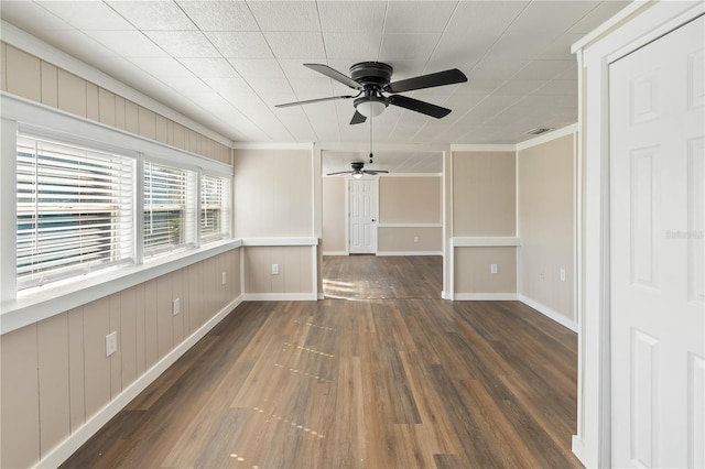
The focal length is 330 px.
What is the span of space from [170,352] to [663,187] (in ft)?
11.2

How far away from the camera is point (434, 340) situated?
331 cm

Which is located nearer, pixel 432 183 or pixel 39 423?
pixel 39 423

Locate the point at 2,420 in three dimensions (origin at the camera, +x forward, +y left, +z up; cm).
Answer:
(143, 154, -81)

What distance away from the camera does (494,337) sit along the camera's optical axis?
3.40m

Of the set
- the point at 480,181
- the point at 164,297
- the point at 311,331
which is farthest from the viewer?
the point at 480,181

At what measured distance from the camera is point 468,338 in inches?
133

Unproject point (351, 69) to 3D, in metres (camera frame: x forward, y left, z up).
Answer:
(2.11, 0.00, 1.06)

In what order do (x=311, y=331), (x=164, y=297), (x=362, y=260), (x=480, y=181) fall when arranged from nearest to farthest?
(x=164, y=297), (x=311, y=331), (x=480, y=181), (x=362, y=260)

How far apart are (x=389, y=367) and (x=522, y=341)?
4.95 feet

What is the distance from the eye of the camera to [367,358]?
115 inches

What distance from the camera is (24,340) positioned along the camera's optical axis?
5.10 feet

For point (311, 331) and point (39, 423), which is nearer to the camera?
point (39, 423)

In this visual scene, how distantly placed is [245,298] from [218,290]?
0.84m

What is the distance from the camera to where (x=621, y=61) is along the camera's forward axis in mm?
1507

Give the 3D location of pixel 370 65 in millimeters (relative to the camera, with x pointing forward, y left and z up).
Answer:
(2049, -114, 1060)

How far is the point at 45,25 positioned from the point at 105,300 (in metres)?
1.52

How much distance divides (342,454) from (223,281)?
286 cm

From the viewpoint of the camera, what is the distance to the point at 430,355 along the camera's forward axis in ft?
9.77

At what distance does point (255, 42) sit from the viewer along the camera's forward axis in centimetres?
184

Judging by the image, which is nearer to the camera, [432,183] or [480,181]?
[480,181]

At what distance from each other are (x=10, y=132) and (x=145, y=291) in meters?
1.33

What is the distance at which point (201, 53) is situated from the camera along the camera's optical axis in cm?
196
